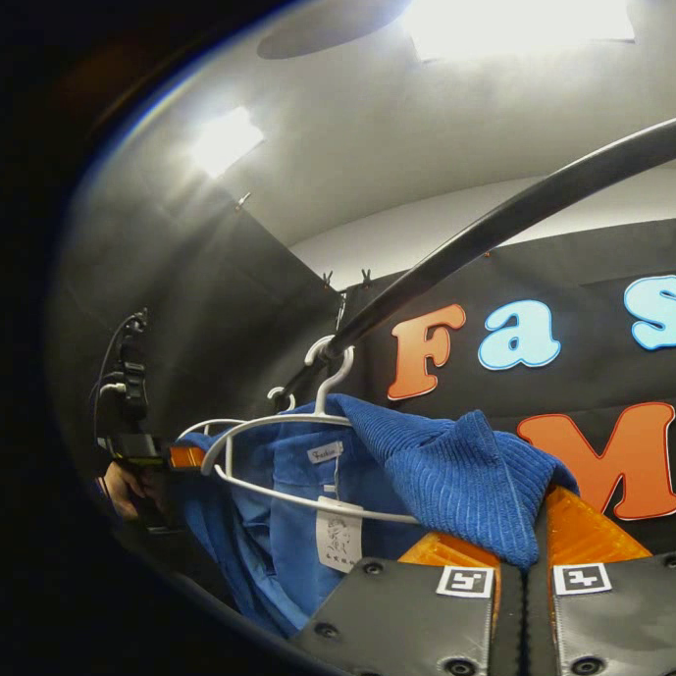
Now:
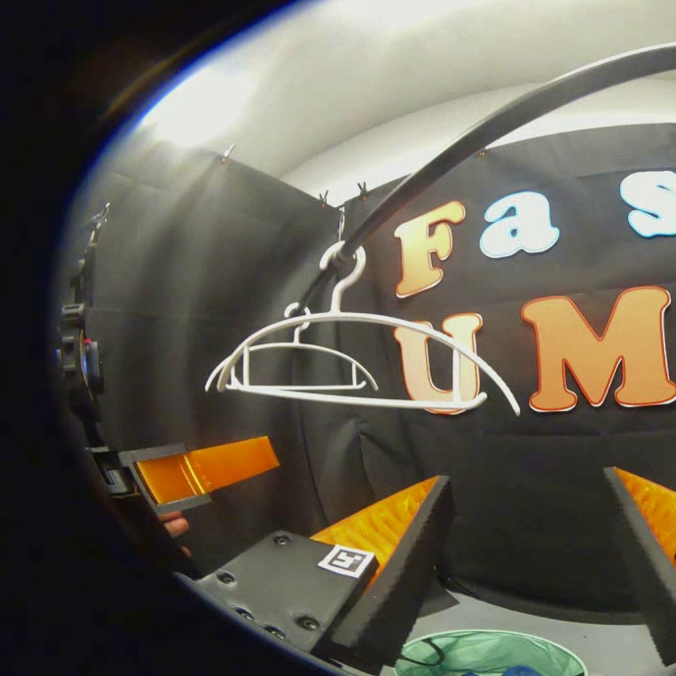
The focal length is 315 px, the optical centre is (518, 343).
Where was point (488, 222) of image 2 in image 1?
[488, 330]
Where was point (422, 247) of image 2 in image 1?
[418, 350]
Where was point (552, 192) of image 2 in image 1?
[555, 301]
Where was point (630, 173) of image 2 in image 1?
[634, 279]
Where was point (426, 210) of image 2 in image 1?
[426, 311]
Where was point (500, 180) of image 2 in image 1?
[503, 284]
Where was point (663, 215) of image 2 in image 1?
[667, 324]
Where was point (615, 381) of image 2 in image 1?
[615, 496]
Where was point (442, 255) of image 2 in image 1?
[439, 362]
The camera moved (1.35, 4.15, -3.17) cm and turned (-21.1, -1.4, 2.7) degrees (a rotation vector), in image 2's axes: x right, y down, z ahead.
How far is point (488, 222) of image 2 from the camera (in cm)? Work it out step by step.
Match in image 1: (488, 330)
Lens distortion: too large to triangulate
Depth ≈ 90.2 cm
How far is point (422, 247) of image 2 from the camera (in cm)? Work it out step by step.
Match in image 1: (418, 350)
Lens distortion: too large to triangulate
Depth ≈ 98.3 cm
